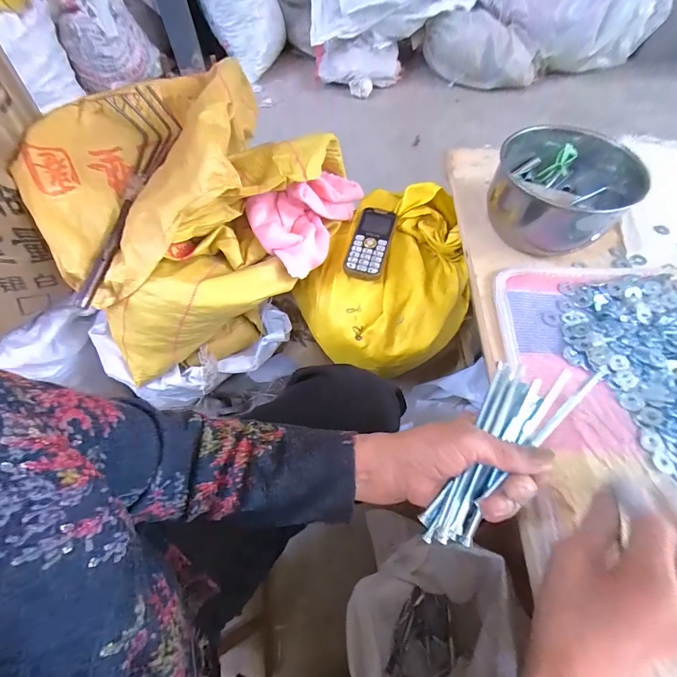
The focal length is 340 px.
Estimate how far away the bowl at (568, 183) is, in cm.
44.9
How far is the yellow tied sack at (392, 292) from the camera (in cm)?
52.7
